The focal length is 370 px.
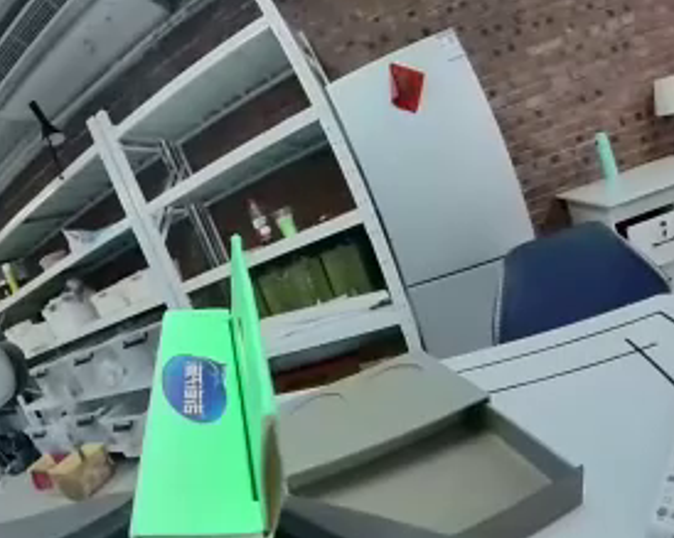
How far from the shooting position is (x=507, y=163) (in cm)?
141.7

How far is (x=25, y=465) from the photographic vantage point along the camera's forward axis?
2067mm

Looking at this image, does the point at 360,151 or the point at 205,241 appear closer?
the point at 360,151

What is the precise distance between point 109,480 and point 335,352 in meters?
1.724

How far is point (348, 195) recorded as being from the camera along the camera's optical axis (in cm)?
208.7

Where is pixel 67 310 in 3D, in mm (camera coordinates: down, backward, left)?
(241, -1879, 1645)

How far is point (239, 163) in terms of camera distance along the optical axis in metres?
1.552

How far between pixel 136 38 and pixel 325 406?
8.066 feet

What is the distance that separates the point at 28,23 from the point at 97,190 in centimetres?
115.4

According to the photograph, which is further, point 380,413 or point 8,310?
point 8,310

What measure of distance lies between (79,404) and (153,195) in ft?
5.197

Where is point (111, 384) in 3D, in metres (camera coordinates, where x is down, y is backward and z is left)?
(0.688, -1.838, 1.294)

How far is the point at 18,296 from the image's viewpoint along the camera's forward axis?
6.123 ft

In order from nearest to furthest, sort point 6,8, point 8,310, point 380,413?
point 380,413
point 6,8
point 8,310

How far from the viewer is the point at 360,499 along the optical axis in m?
0.350

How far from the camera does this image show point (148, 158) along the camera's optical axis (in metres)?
2.100

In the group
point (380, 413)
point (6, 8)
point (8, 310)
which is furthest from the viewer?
point (8, 310)

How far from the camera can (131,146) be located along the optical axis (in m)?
1.789

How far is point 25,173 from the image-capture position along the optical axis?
7.883ft

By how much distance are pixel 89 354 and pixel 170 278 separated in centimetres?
75.6

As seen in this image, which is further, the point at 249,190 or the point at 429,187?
the point at 249,190

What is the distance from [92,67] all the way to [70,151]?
74.6 cm

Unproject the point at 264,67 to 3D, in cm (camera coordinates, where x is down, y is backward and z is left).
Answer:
(-102.4, -176.9, 30.9)
